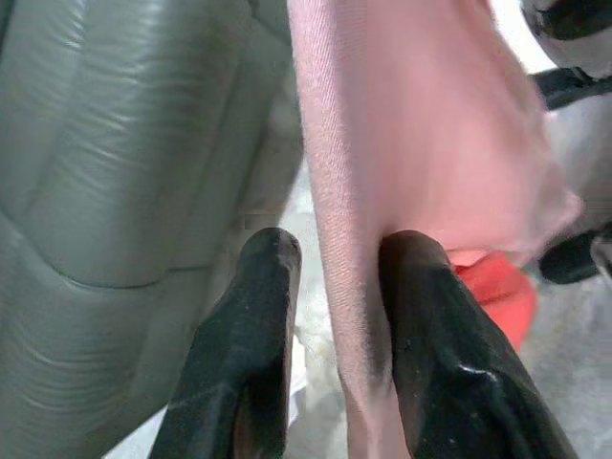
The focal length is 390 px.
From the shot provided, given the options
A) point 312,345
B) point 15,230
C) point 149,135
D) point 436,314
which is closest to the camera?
point 436,314

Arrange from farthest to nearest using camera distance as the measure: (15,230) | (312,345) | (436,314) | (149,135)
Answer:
(312,345) → (15,230) → (149,135) → (436,314)

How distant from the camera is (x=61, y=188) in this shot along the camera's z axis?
23.81 inches

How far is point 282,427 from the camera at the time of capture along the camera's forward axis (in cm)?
6.1

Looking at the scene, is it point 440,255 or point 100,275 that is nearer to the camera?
point 440,255

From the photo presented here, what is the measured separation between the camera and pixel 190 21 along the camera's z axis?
55.3 cm

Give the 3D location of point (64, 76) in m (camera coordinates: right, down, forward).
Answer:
(-0.407, -0.252, 0.634)

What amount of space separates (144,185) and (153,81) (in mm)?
156

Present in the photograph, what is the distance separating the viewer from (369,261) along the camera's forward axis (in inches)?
2.99

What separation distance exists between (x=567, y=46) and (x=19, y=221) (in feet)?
2.858

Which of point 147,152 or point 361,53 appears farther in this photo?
point 147,152

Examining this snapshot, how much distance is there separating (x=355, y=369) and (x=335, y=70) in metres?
0.057

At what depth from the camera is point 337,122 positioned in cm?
6.8

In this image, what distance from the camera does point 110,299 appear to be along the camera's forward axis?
644mm

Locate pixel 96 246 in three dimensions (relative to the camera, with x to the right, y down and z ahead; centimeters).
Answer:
(-33.7, 2.6, 60.3)

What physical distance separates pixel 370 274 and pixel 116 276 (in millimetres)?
657

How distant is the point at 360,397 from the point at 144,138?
0.584 metres

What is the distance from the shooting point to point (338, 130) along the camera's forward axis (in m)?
0.068

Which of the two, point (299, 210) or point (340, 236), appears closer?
point (340, 236)

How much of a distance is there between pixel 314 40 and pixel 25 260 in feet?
2.539

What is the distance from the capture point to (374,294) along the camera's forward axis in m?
0.077

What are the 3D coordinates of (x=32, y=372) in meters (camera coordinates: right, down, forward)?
(-0.464, 0.238, 0.638)

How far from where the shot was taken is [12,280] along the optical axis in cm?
68.7
